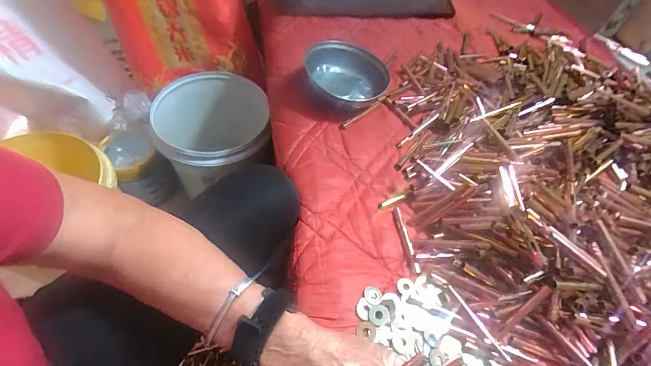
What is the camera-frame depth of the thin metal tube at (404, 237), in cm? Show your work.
Edge pixels: (395, 207), (417, 275)
Actual size across the view ≈ 9.0 cm
Size in pixels = √((417 - 395)² + (275 - 207)²) = 71 px
Focal length ≈ 330 px
Distance from the camera = focal length × actual size / size in pixels = 330 × 9.0 / 71 = 41.8 cm
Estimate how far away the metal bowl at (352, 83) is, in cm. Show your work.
Edge pixels: (305, 80), (390, 80)
Actual size across the view ≈ 14.2 cm
Size in pixels = 390 - 305 = 85 px
Distance from the camera = focal length × actual size / size in pixels = 330 × 14.2 / 85 = 55.1 cm
